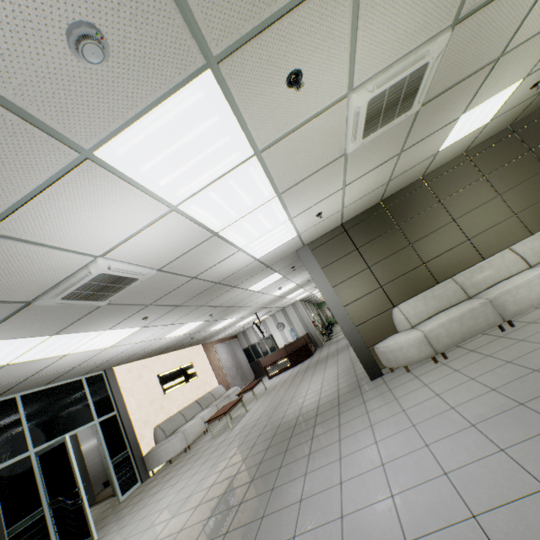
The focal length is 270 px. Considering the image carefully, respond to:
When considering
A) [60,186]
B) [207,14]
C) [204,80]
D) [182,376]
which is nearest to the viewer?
[207,14]

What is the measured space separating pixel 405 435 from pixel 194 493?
155 inches

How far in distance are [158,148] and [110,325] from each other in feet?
13.3

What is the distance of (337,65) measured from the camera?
213 cm

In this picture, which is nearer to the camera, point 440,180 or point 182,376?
point 440,180

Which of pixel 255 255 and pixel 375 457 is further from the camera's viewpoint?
pixel 255 255

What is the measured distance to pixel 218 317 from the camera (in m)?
9.48

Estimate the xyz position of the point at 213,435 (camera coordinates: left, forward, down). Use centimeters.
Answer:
(173, 821, 504)

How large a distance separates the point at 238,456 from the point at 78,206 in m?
5.52

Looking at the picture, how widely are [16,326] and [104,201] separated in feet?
8.04

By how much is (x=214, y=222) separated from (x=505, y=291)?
16.4 feet

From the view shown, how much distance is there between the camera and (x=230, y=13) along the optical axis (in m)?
1.47

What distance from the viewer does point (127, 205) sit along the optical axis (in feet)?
7.88

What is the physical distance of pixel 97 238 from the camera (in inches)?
103

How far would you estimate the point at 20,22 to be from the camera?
1.13 metres

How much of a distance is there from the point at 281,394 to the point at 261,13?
9.62 meters

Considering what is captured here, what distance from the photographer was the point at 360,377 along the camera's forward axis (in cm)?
635

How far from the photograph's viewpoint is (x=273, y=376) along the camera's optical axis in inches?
577

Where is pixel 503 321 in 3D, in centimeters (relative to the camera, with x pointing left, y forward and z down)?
(-399, 462, 87)

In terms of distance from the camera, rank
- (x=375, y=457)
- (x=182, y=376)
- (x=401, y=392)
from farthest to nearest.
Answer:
(x=182, y=376) → (x=401, y=392) → (x=375, y=457)

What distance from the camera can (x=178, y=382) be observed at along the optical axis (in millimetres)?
10781

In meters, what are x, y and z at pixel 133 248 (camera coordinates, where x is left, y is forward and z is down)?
(1.54, 3.06, -0.24)

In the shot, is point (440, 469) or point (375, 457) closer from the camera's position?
point (440, 469)
